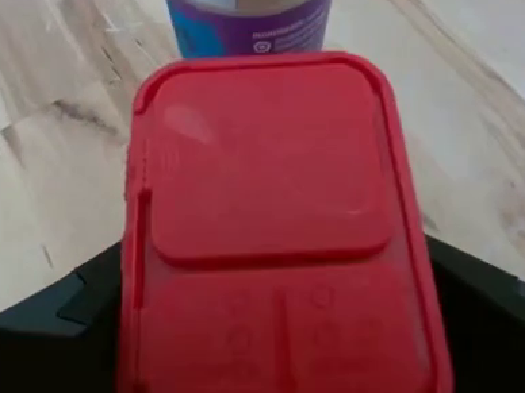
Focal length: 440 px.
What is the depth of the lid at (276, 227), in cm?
7.3
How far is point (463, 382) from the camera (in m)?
0.07
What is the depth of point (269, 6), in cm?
9.7
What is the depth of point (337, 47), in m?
0.18
